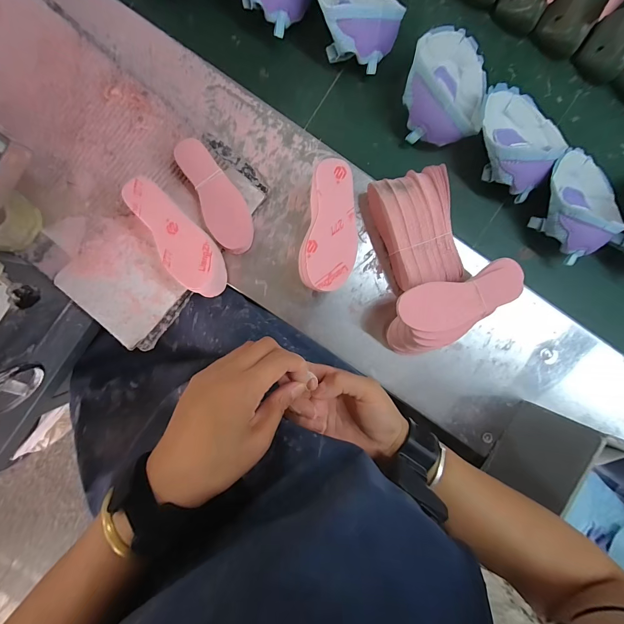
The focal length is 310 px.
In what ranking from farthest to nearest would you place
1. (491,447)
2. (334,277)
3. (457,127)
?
(491,447) > (457,127) > (334,277)

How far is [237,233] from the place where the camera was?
42.9 centimetres

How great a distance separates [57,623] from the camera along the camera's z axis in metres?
0.201

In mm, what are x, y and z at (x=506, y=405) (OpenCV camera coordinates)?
(291, 140, 466)

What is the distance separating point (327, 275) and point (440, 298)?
0.139m

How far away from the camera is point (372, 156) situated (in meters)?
0.464

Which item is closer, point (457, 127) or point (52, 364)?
point (457, 127)

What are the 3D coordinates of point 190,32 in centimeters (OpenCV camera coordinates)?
(-17.6, -40.6, 45.2)

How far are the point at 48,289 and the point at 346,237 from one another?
428 millimetres

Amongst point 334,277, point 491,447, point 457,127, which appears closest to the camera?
point 334,277

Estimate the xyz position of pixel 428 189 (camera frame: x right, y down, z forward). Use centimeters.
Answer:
(14.5, -15.1, 38.7)

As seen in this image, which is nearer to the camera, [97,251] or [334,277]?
[334,277]

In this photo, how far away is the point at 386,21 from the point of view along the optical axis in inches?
15.90

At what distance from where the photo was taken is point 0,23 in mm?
413

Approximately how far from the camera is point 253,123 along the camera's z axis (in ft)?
1.450

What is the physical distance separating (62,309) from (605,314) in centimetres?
85.1

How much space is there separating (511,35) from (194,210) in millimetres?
522

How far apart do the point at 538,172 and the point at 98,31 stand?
0.631 metres

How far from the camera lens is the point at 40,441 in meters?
0.879

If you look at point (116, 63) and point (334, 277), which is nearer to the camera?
point (334, 277)

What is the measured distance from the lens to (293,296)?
1.483 feet

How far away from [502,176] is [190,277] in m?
0.427

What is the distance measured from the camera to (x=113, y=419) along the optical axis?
50.3 centimetres
